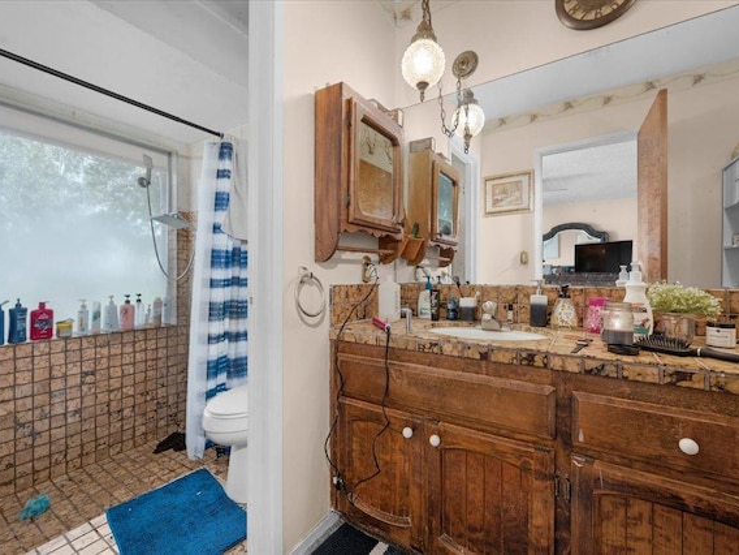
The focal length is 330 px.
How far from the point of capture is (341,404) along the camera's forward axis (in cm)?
138

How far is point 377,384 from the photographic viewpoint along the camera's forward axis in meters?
1.26

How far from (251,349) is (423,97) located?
1.44 m

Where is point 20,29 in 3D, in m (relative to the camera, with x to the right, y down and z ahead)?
(-1.60, -1.14, 1.52)

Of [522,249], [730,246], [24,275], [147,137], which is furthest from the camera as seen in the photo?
[147,137]

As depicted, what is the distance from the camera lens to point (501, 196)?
1.61 meters

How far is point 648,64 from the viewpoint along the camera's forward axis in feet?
4.26

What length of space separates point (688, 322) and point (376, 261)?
1.20 meters

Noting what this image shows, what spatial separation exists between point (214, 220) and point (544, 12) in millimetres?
2066

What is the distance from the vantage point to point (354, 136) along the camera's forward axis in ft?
4.33

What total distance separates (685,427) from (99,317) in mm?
2866

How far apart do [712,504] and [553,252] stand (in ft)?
3.17

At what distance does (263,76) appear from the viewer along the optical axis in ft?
3.92

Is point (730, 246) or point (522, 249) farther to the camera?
point (522, 249)

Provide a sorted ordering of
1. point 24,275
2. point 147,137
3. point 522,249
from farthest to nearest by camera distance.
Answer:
point 147,137 → point 24,275 → point 522,249

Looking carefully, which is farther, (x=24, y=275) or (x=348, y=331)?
(x=24, y=275)

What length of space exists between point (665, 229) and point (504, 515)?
119cm

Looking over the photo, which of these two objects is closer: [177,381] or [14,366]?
[14,366]

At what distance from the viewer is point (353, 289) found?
5.02ft

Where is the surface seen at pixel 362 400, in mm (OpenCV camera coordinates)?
(-30, 488, 1313)

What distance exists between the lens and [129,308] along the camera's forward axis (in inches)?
89.5

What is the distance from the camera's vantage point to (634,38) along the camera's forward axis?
4.30ft

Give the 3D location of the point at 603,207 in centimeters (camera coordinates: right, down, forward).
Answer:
(97, -29, 137)
